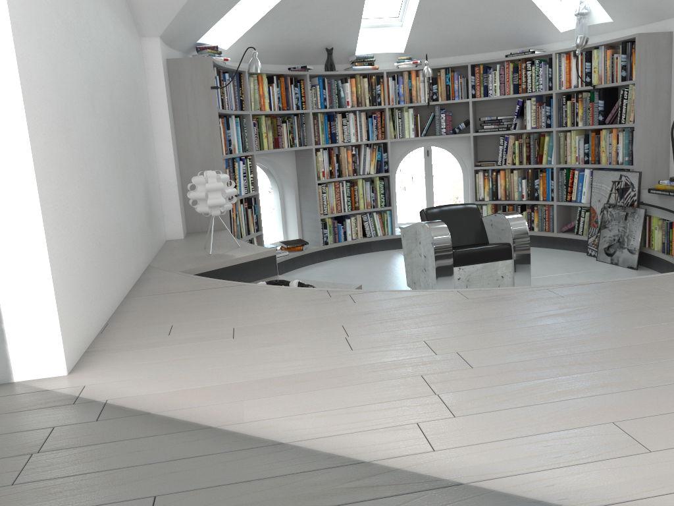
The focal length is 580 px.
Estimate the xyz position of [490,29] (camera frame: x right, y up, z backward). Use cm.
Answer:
(166, 222, -629)

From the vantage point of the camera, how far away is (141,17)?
3.95 m

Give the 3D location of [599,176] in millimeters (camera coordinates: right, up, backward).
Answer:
(2546, 573, -5649)

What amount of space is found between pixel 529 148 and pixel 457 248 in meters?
2.21

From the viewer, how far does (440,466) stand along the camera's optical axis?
1.22 m

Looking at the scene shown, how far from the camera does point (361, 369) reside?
1752 millimetres

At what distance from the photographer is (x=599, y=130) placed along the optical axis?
578cm

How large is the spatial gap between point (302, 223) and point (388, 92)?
1.77 metres

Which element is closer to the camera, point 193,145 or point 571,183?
point 193,145

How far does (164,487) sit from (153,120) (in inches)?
137

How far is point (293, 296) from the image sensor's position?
261cm

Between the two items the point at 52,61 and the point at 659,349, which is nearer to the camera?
the point at 659,349

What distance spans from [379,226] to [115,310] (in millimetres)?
4501

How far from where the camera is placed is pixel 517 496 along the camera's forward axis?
1.11 metres

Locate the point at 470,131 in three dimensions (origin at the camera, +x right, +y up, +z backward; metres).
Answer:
(1.50, 1.17, -6.55)

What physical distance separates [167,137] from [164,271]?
1.39 m

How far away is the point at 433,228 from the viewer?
4.47 meters

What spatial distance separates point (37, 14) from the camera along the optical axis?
195cm

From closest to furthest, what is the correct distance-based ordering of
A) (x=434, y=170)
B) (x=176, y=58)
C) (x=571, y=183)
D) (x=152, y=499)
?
(x=152, y=499), (x=176, y=58), (x=571, y=183), (x=434, y=170)

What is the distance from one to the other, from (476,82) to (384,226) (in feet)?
6.31

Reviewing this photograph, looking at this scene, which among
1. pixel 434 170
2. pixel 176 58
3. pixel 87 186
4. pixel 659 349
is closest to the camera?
pixel 659 349

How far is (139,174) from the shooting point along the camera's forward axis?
11.6 feet

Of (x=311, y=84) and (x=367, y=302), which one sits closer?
(x=367, y=302)
